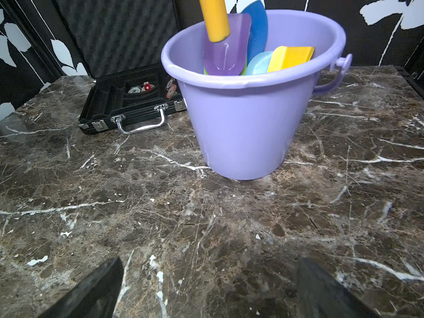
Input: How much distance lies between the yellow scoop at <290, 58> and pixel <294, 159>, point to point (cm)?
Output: Roughly 15.3cm
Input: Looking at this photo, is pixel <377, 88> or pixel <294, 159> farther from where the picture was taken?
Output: Pixel <377, 88>
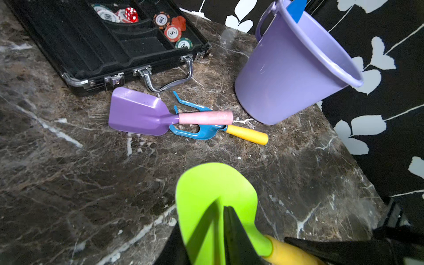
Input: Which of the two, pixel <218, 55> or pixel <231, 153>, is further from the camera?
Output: Pixel <218, 55>
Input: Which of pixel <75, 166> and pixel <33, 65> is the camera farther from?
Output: Pixel <33, 65>
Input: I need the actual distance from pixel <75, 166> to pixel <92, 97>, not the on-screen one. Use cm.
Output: Roughly 9.6cm
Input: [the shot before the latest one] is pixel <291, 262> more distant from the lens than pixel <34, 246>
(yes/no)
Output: No
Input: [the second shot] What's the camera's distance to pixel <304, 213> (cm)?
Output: Roughly 30.0cm
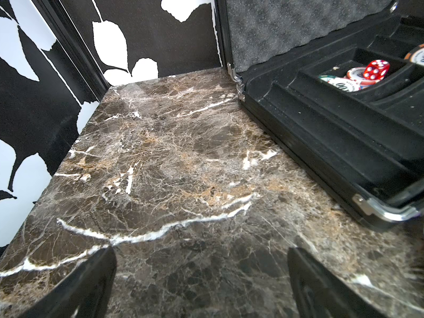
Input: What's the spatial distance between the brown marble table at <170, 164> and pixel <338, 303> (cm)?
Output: Roughly 19.3cm
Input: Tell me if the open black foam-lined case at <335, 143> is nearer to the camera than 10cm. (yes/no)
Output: No
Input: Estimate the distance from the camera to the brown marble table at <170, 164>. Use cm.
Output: Roughly 22.7cm
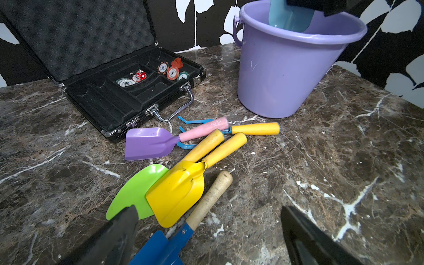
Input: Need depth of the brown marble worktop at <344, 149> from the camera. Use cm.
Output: Roughly 30.7cm
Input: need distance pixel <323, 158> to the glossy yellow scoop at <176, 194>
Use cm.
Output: Roughly 28.6cm
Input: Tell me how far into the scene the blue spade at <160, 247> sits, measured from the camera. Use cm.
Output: Roughly 19.4cm
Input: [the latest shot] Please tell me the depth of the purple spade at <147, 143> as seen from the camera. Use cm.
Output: Roughly 28.6cm
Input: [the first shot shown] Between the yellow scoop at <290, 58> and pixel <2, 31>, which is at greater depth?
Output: Pixel <2, 31>
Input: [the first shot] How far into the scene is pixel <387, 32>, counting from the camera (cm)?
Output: Roughly 47.4cm
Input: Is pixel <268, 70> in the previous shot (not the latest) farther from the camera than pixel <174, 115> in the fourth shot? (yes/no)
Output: No
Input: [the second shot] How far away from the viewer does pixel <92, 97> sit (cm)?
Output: Roughly 21.8cm
